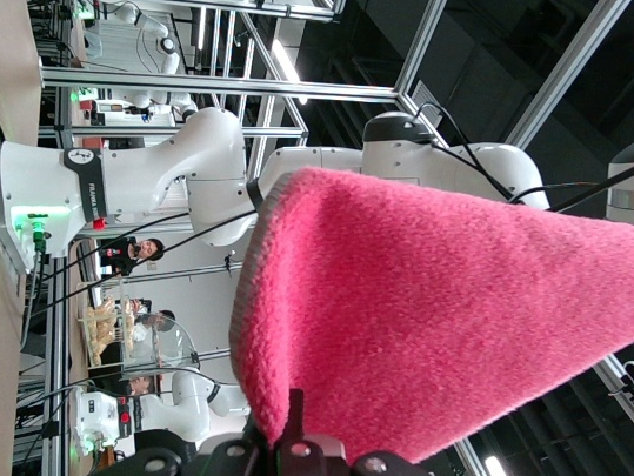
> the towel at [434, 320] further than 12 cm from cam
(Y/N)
Y
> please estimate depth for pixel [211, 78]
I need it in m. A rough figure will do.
1.58 m
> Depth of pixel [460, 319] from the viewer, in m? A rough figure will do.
0.16 m
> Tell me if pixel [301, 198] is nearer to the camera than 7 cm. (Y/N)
N
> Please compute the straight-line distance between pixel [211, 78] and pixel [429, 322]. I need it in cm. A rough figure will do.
159 cm
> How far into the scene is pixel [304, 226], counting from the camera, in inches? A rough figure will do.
6 in
